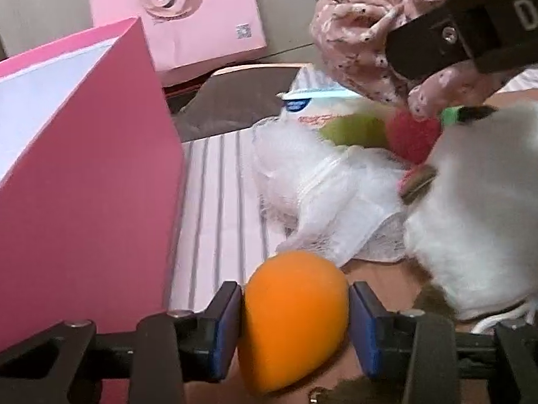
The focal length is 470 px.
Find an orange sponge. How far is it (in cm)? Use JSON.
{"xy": [297, 293], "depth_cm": 14.4}
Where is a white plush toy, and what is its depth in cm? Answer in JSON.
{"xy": [498, 202], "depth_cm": 14.9}
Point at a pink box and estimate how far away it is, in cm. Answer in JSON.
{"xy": [16, 202], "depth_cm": 11.1}
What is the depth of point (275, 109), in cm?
47.0
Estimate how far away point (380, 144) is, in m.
0.244
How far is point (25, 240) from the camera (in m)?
0.112
